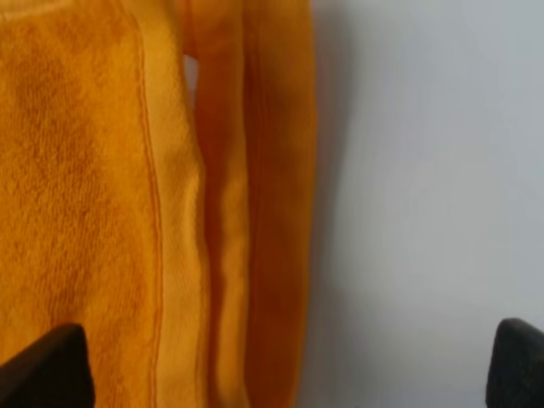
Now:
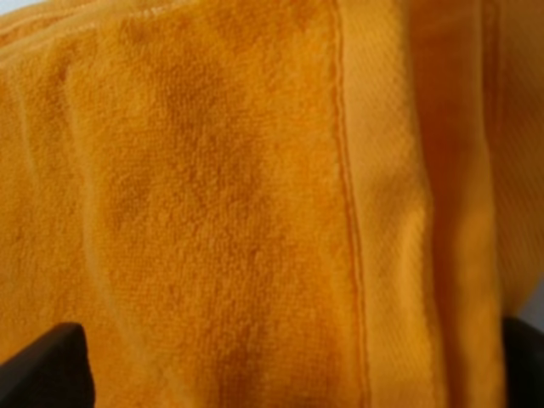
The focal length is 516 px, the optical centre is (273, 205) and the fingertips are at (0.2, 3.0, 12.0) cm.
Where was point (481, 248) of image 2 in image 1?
[236, 203]
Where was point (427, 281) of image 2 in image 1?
[199, 225]
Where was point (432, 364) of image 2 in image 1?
[201, 280]
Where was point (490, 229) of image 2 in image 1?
[243, 190]
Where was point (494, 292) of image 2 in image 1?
[244, 233]
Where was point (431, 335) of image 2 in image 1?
[201, 261]
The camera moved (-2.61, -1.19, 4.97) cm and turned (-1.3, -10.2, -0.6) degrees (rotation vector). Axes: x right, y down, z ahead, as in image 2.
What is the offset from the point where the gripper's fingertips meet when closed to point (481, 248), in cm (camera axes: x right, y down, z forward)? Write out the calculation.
Match in image 1: (236, 203)
Lens distortion: small
With the camera's turn undone = (236, 203) rotated by (1.3, 10.2, 0.6) degrees = (328, 191)
Shift in x = 328 - 481 = -153 px
Pixels from centre = 328 - 273 = 55 px
Depth = (focal length * move right - pixels from centre * move ahead) / shift = (516 * (-2.61) - 55 * 4.97) / (-153) = (-1346.76 - 273.35) / (-153) = -1620.11 / (-153) = 10.6 cm
Right of the camera = (x - centre x) * depth / focal length = (481 - 273) * 10.6 / 516 = 4.3 cm
Down from the camera = (y - centre y) * depth / focal length = (248 - 205) * 10.6 / 516 = 0.9 cm
From the fingertips = (right, down, depth) - fingertips = (4.3, 0.9, 10.6) - (0.2, 3.0, 12.0) = (4.1, -2.1, -1.4) cm
Would closing now pinch that exact spot? no
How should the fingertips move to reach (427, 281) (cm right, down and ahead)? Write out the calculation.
Match in image 1: (199, 225)
Lens distortion: small
With the camera's turn undone = (199, 225) rotated by (1.3, 10.2, 0.6) degrees = (291, 213)
Shift in x = 291 - 427 = -136 px
Pixels from centre = 291 - 273 = 18 px
Depth = (focal length * move right - pixels from centre * move ahead) / shift = (516 * (-2.61) - 18 * 4.97) / (-136) = (-1346.76 - 89.46) / (-136) = -1436.22 / (-136) = 10.6 cm
Right of the camera = (x - centre x) * depth / focal length = (427 - 273) * 10.6 / 516 = 3.2 cm
Down from the camera = (y - centre y) * depth / focal length = (281 - 205) * 10.6 / 516 = 1.6 cm
From the fingertips = (right, down, depth) - fingertips = (3.2, 1.6, 10.6) - (0.2, 3.0, 12.0) = (3.0, -1.4, -1.4) cm
Would closing now pinch that exact spot? no
